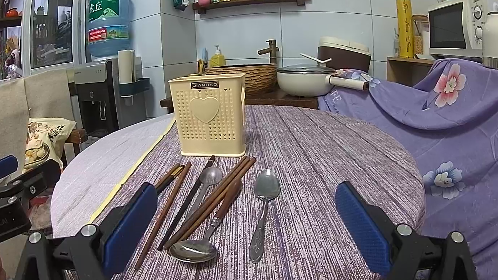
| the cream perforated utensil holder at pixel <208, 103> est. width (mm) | 134 |
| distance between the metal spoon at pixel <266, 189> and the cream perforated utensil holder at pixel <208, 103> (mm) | 191 |
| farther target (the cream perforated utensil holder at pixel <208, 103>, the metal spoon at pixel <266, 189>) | cream perforated utensil holder |
